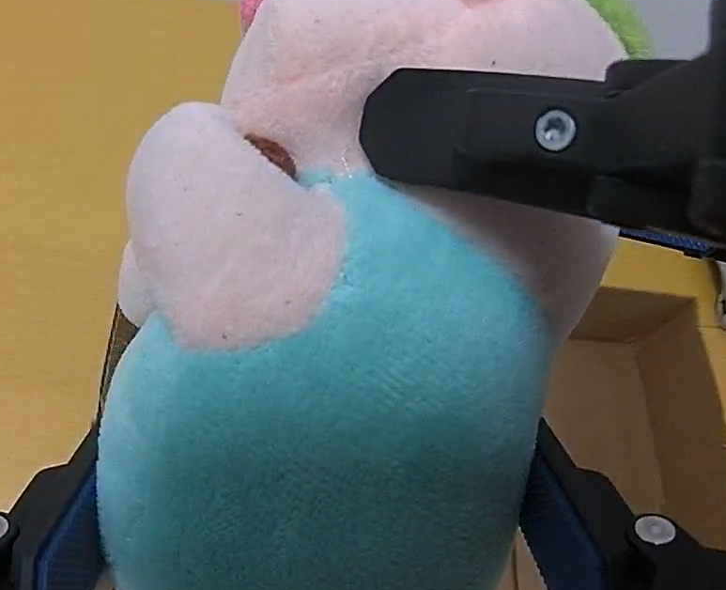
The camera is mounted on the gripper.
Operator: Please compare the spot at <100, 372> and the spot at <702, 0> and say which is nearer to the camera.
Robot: the spot at <100, 372>
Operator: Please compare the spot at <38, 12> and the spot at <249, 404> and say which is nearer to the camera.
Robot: the spot at <249, 404>
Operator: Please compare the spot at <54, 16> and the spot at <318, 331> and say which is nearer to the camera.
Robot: the spot at <318, 331>
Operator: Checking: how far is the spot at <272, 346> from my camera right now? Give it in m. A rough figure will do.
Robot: roughly 0.08 metres
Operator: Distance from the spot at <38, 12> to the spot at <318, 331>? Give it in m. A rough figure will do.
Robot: roughly 0.60 metres
